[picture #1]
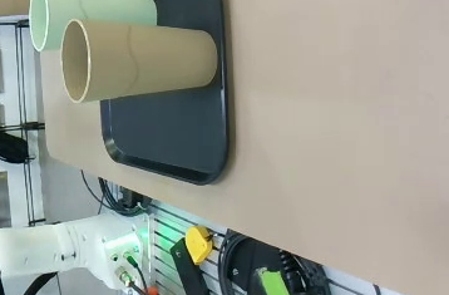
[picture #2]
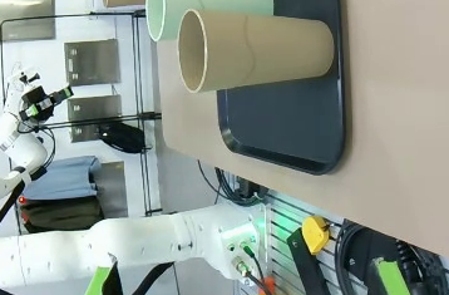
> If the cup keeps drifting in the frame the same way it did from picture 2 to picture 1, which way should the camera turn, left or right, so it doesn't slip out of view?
Left
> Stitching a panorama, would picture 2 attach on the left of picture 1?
Yes
